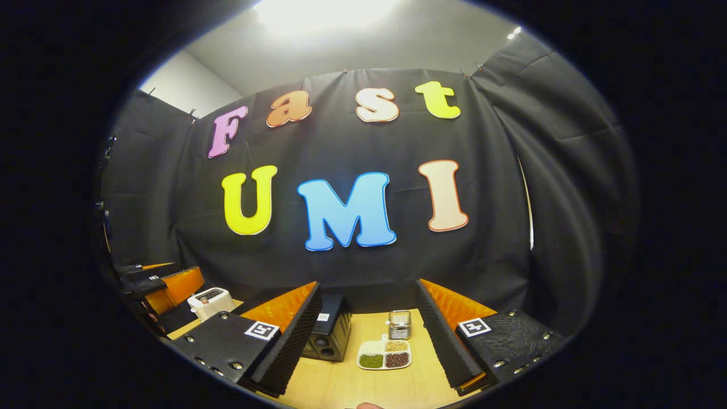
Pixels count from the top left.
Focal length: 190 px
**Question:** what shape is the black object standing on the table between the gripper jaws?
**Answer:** It's a rectangular box shape.

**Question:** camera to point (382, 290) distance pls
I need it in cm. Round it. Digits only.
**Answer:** 64

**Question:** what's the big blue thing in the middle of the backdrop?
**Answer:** a letter M

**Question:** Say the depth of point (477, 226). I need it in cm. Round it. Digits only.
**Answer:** 63

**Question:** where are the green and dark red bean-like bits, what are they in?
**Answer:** They're in the white divided dish on the table.

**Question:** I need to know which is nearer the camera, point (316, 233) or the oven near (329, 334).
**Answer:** oven near (329, 334)

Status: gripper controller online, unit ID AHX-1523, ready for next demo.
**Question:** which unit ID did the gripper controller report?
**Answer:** The gripper controller reported unit ID AHX-1523.

